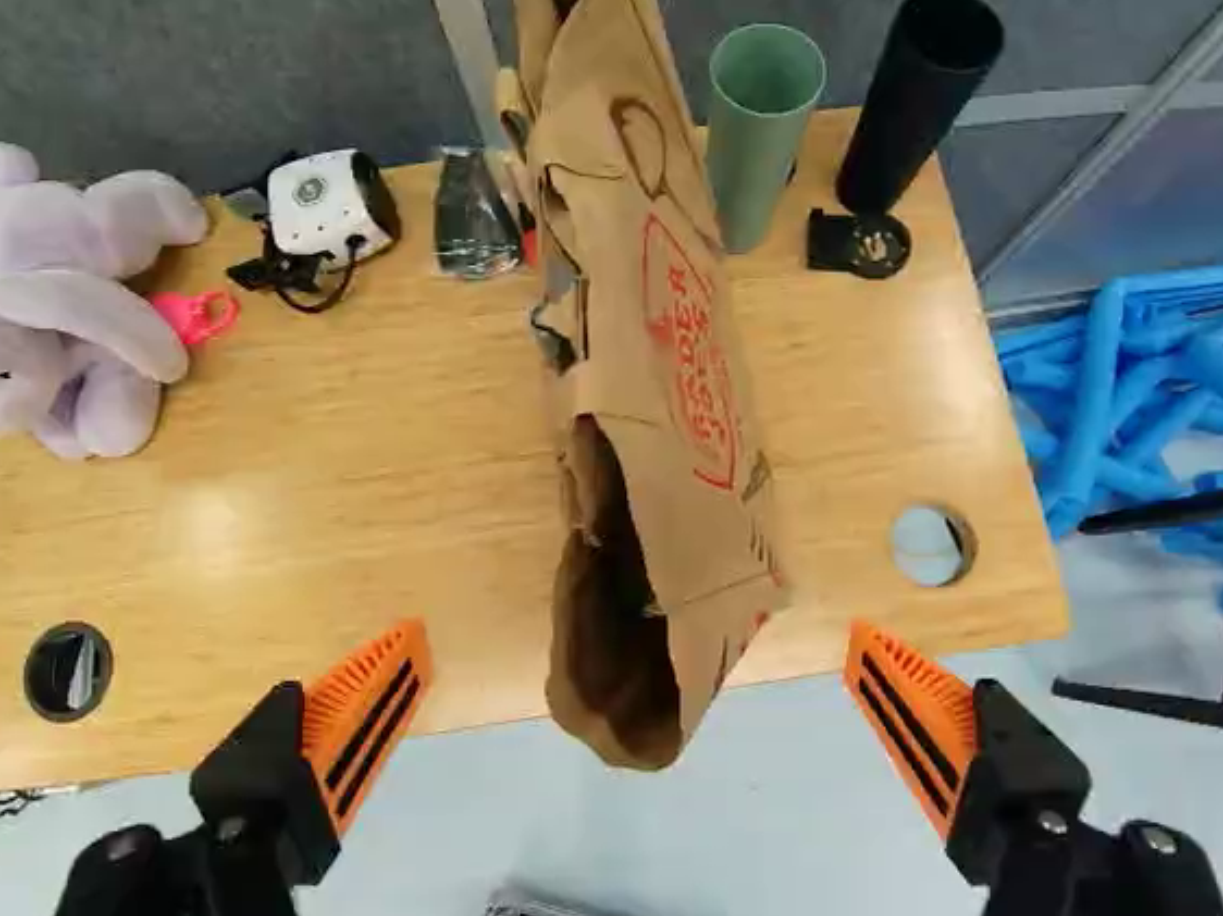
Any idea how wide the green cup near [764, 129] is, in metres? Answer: 0.075
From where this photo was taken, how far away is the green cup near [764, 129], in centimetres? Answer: 39.6
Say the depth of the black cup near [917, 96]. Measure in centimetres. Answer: 41.8
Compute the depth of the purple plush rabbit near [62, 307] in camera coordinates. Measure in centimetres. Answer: 39.6
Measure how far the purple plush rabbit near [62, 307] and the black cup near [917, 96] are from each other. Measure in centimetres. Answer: 70.8
